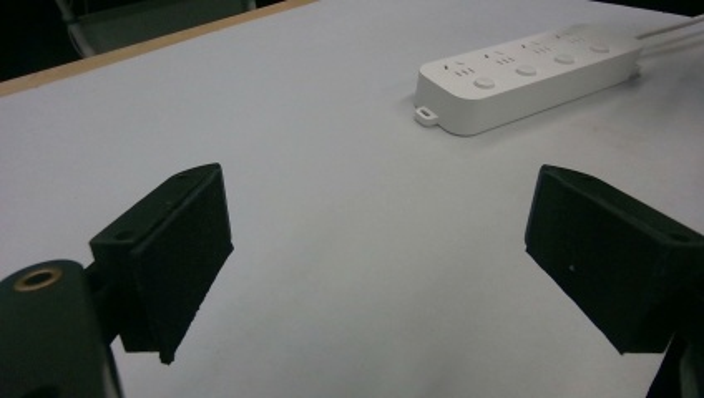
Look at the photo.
The power strip is at a depth of 265 mm.
The true length of the power strip, not its pixel size, is 197 mm.
